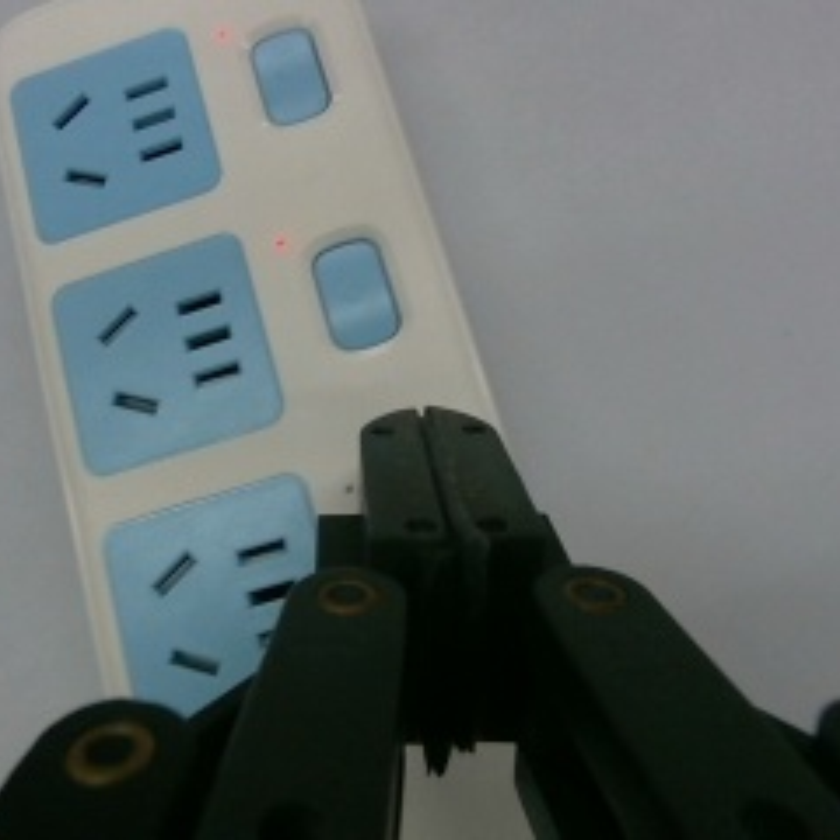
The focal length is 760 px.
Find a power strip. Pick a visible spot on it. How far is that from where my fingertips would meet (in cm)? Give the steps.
Where the fingertips would meet: at (425, 471), depth ≈ 11.4 cm
Power strip: at (145, 351), depth ≈ 12.5 cm
Ahead = object depth − fingertip depth = 12.5 − 11.4 = 1.1 cm
Right of the fingertips ≈ -4.5 cm
Down from the fingertips ≈ -1.9 cm
Straight-line distance = √(ahead² + right² + down²) = √(1.1² + (-4.5)² + (-1.9)²) = 5.0 cm
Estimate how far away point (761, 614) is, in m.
0.13
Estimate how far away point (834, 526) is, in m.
0.13
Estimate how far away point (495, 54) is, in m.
0.16
